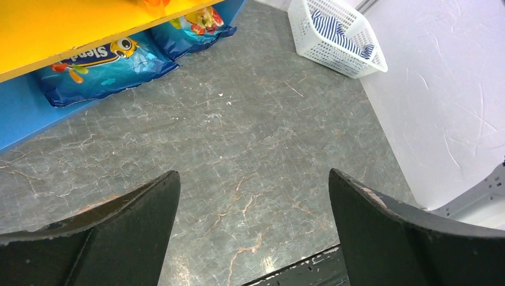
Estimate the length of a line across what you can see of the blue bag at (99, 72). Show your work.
Real size ≈ 18.5 cm
Edge pixels: (44, 93), (159, 51)
Size in pixels = √((159 - 44)² + (93 - 51)²) = 122 px
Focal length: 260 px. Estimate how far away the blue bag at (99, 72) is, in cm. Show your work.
Distance from the camera = focal length · real size / size in pixels = 260 · 18.5 / 122 = 39.4 cm
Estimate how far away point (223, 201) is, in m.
0.44
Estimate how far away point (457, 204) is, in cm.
43.7
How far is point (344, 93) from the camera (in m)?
0.82
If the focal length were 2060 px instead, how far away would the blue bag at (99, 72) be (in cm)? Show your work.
Distance from the camera = focal length · real size / size in pixels = 2060 · 18.5 / 122 = 312.4 cm
